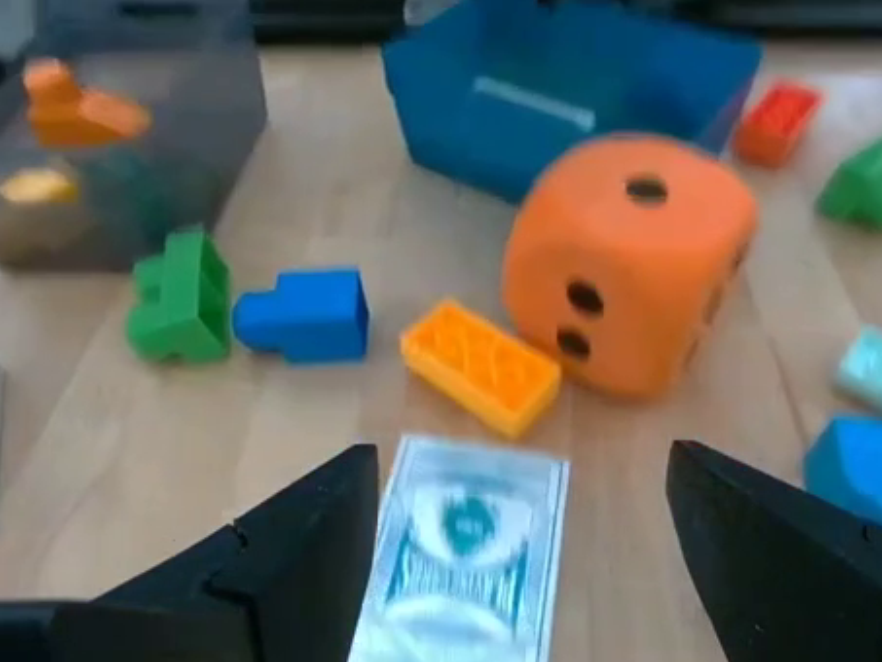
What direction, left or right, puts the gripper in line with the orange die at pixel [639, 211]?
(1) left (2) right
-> 2
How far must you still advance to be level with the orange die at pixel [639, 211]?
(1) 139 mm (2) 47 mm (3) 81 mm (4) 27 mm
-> 1
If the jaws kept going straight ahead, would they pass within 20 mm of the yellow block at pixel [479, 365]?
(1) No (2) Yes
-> 1
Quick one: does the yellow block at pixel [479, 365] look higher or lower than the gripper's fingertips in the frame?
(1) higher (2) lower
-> 1
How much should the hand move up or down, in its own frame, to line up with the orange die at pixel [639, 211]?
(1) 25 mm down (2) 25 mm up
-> 2
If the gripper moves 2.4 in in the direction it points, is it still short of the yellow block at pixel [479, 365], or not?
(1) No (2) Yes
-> 2
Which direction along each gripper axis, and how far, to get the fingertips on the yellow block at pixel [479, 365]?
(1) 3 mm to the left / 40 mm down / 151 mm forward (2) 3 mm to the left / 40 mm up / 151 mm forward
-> 1
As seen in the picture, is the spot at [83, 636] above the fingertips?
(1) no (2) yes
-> 1
